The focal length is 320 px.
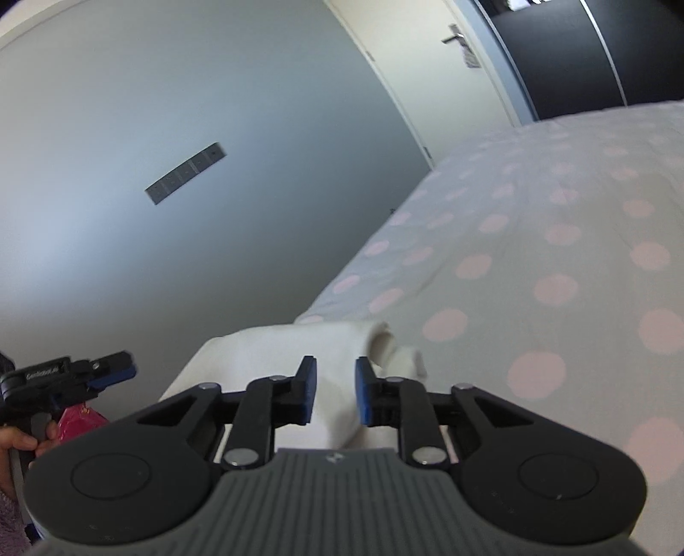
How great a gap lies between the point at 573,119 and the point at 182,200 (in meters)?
1.629

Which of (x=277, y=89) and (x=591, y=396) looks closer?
(x=591, y=396)

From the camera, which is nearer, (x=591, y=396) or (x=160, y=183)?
(x=591, y=396)

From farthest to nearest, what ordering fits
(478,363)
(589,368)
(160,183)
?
(160,183) > (478,363) > (589,368)

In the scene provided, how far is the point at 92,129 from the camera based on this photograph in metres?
0.980

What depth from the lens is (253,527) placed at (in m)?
0.037

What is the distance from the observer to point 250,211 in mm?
1459

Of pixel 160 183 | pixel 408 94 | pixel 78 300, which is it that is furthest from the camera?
pixel 408 94

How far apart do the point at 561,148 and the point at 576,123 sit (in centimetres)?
25.1

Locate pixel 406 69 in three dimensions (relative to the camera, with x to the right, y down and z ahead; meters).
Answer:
(0.481, -1.526, 1.825)

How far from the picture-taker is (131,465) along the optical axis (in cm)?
4.5

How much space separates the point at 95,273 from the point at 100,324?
21.4cm

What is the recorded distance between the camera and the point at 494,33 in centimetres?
132.7

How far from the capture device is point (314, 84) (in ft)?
5.392

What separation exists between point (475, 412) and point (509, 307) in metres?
0.413

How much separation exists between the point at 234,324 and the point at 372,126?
1.511m

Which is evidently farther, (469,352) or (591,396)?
(469,352)

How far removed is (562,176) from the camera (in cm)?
59.3

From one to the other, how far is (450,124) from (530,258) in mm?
1916

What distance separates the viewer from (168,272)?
4.097 feet

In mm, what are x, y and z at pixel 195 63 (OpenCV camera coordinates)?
(-720, -1145, 1215)

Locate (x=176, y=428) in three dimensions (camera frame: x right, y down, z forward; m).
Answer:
(-0.037, 0.032, 0.062)

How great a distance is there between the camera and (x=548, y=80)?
1.349 metres
